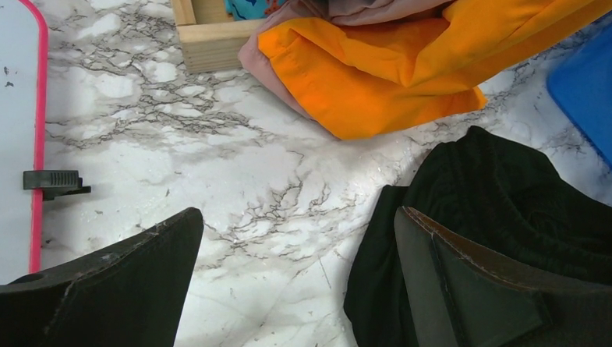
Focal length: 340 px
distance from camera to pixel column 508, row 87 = 40.2 centimetres.
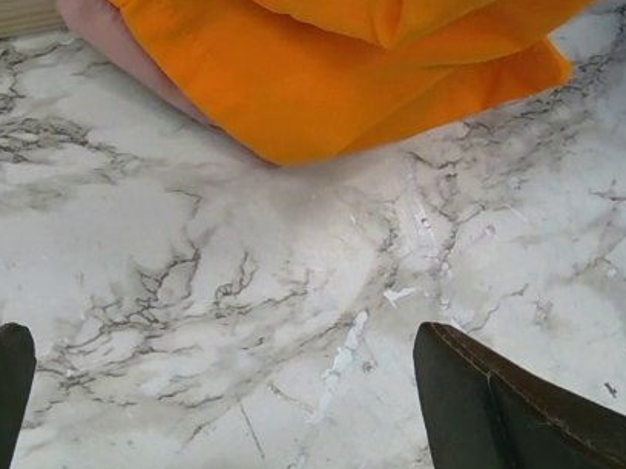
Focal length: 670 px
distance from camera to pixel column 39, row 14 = 30.5 centimetres.
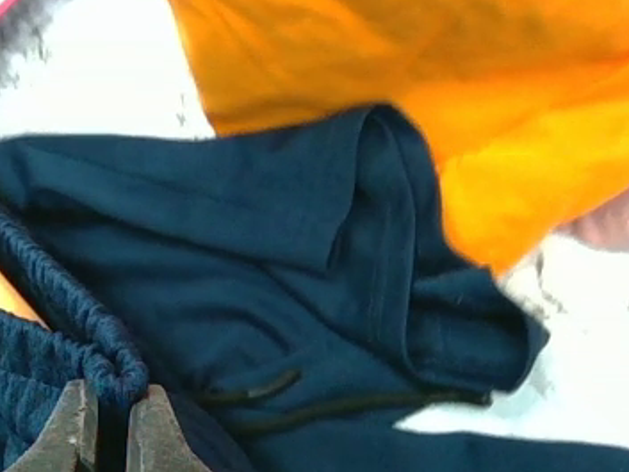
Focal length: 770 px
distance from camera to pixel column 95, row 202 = 35.5 centimetres.
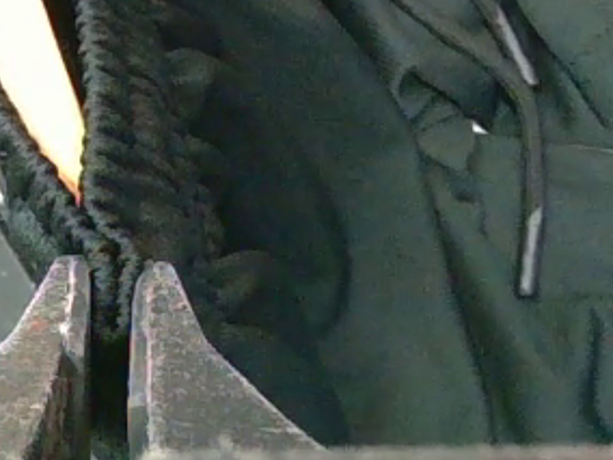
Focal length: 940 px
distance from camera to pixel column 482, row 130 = 31.7 centimetres.
